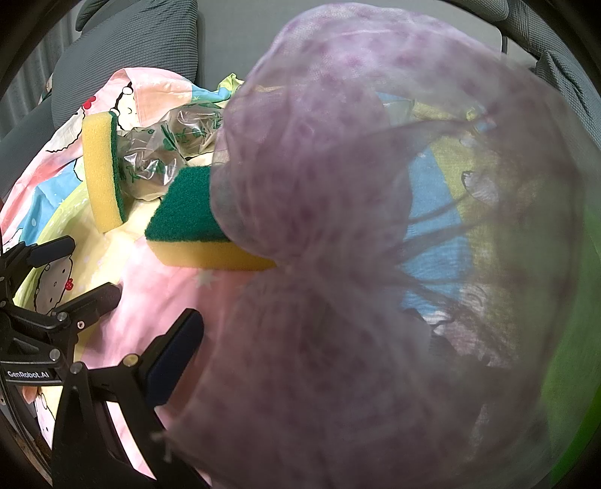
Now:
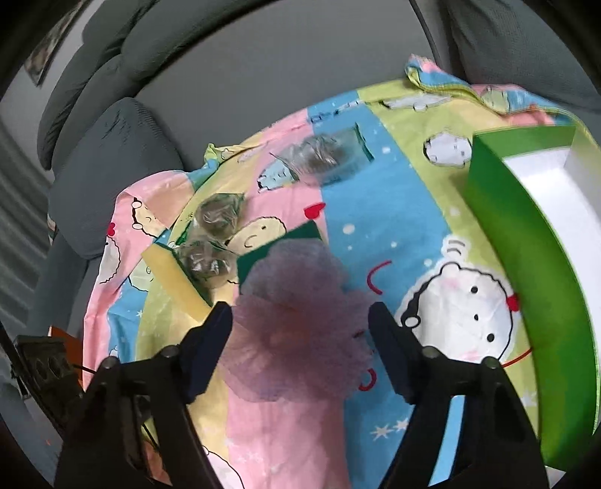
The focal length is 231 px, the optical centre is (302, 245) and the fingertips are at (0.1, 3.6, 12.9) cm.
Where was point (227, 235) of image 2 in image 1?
[191, 150]
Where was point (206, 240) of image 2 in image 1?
[162, 130]
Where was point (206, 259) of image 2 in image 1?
[146, 151]
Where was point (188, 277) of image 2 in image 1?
[113, 164]
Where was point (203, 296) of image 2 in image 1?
[119, 203]
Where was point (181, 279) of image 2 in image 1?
[104, 162]
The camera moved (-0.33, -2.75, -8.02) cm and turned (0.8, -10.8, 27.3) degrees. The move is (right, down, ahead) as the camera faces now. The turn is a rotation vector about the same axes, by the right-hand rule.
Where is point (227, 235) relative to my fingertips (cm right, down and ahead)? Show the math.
Same point in image 1: (191, 150)
Lens distortion: too large to triangulate
Depth by eye ≈ 30.8 cm
Right of the camera ≈ -10.4 cm
Down from the camera ≈ -1.4 cm
Offset = (right, down, depth) - fingertips = (-10.4, -1.4, 30.8) - (0.1, 3.6, 12.9) = (-10.5, -5.0, 17.9) cm
Between the fingers? no
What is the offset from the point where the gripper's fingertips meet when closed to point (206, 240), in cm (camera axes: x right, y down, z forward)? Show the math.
Same point in image 1: (162, 130)
Lens distortion: too large to triangulate
Depth by eye ≈ 23.5 cm
Right of the camera ≈ -10.4 cm
Down from the camera ≈ -0.6 cm
Offset = (right, down, depth) - fingertips = (-10.4, -0.6, 23.5) - (0.1, 3.6, 12.9) = (-10.5, -4.2, 10.6) cm
Between the fingers? no
